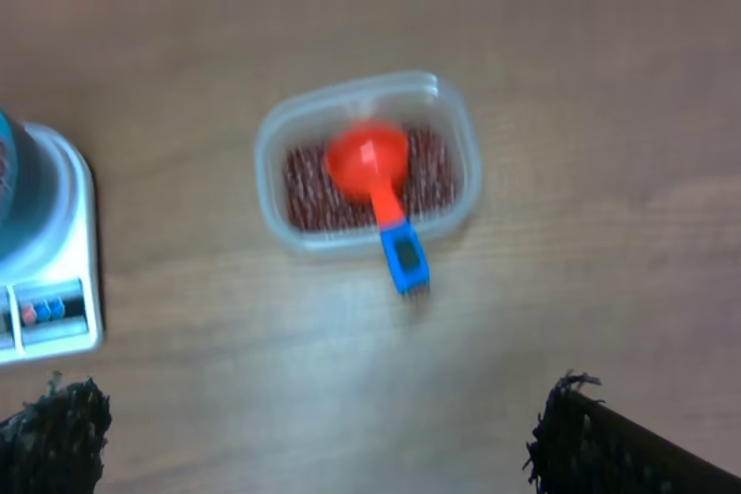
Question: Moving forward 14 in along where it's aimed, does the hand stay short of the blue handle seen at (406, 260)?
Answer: No.

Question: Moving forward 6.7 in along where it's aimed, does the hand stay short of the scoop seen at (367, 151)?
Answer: Yes.

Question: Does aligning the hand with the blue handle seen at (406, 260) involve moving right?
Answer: Yes.

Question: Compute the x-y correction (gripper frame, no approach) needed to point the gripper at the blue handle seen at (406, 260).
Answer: Right: 2.0 in / down: 2.3 in.

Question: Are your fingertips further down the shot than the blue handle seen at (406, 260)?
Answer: Yes.

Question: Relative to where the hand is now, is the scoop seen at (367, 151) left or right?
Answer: Right.

